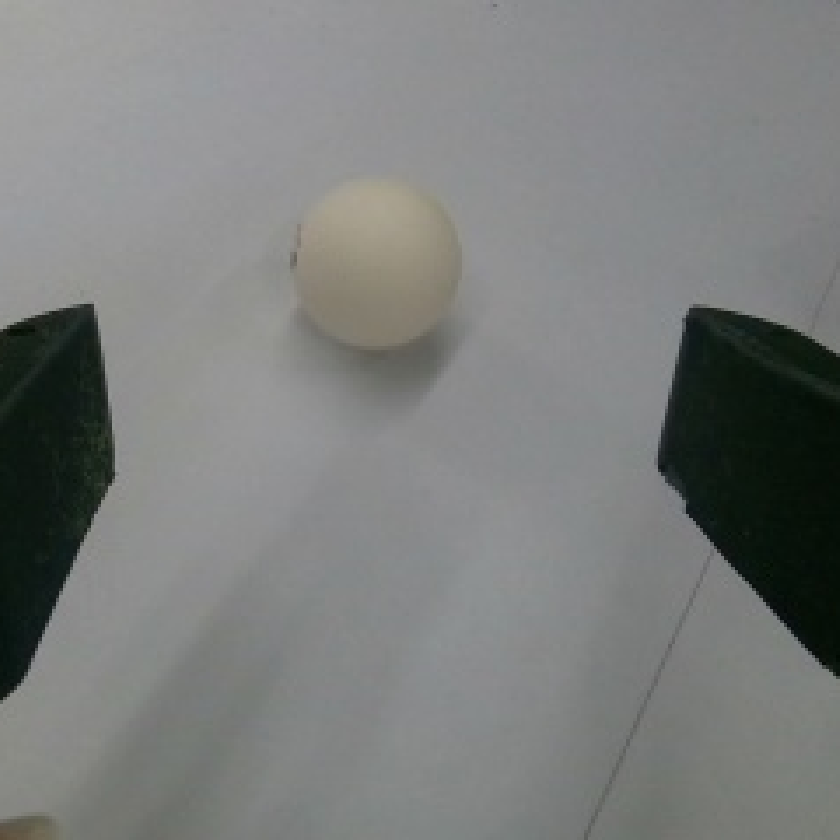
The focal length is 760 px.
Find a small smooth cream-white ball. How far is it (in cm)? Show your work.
Location: (379, 253)
Endpoints: (378, 180), (378, 348)
Apparent size = 348 - 180 = 168 px
Physical size ~ 3.7 cm
Depth = focal length * physical size / apparent size = 760 * 3.7 / 168 = 16.7 cm
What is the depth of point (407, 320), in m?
0.168
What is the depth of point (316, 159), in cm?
23.0
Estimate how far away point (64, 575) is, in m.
0.093
